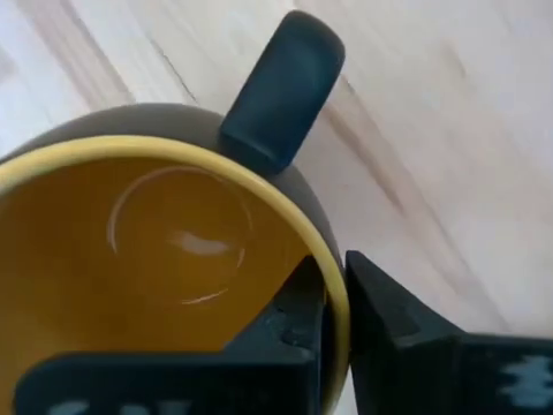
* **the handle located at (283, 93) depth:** 8 cm
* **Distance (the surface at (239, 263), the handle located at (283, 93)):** 9 cm
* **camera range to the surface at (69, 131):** 7 cm
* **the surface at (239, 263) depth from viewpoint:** 15 cm
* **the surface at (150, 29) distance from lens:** 19 cm
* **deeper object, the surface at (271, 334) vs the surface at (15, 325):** the surface at (15, 325)
